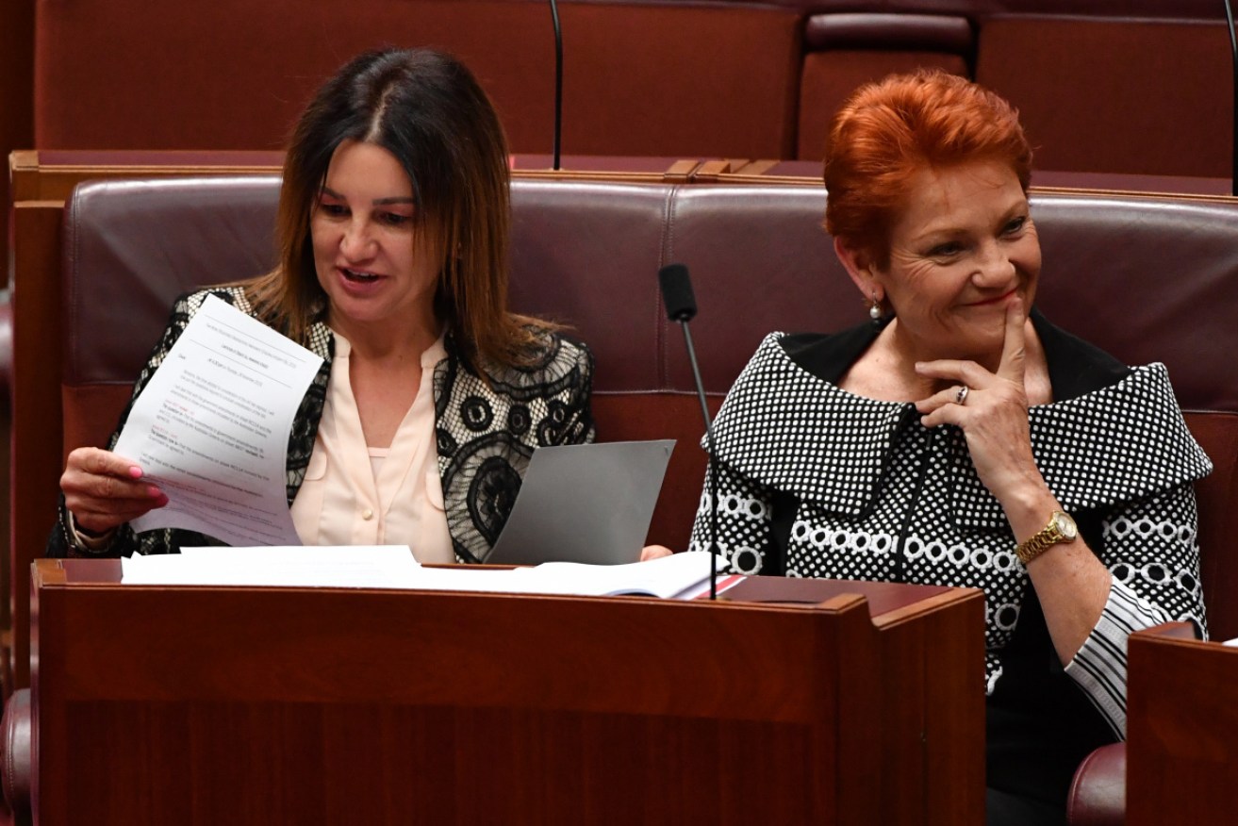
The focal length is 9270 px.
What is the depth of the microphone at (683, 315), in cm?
749.3
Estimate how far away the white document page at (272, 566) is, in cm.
753.7
